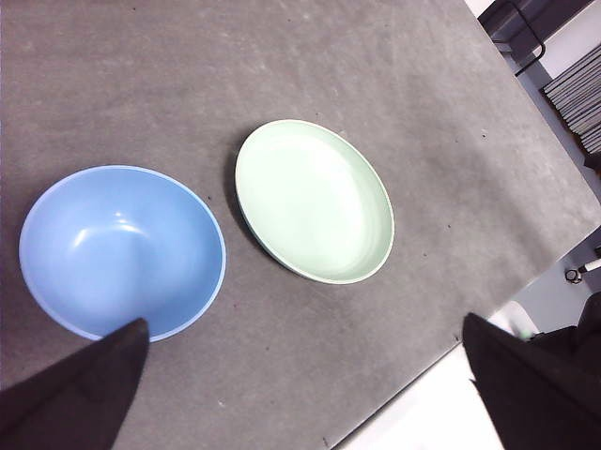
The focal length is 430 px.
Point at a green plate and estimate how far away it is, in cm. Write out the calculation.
Location: (314, 199)
Opposite edges: (252, 132), (375, 272)
Size in pixels = sqrt((375 - 252)^2 + (272 - 132)^2) = 186 px
True size: about 19.8 cm
Depth = focal length * true size / size in pixels = 430 * 19.8 / 186 = 45.8 cm
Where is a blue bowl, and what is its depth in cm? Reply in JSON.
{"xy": [122, 246], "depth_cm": 35.2}
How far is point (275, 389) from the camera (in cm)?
36.8
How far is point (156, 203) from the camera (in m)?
0.36
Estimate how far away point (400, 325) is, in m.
0.47
